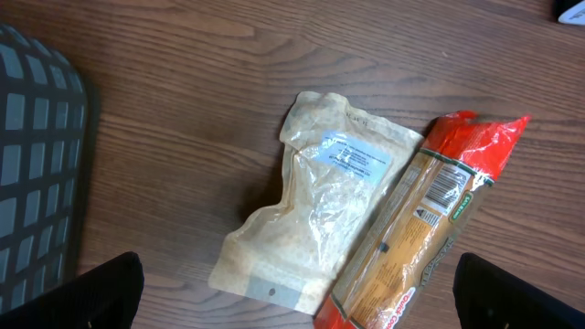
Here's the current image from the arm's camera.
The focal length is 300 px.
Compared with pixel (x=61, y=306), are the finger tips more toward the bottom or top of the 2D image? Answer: Top.
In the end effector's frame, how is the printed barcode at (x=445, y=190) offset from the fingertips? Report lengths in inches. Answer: 5.5 in to the right, 2.6 in down and 6.4 in forward.
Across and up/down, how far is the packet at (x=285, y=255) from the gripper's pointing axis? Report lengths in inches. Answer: 0.3 in to the left and 5.3 in down.
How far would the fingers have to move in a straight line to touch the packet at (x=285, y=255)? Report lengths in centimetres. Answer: 20.3 cm.
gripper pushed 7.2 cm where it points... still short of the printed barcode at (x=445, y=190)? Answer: Yes.
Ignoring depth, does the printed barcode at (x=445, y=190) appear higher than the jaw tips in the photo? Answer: Yes.
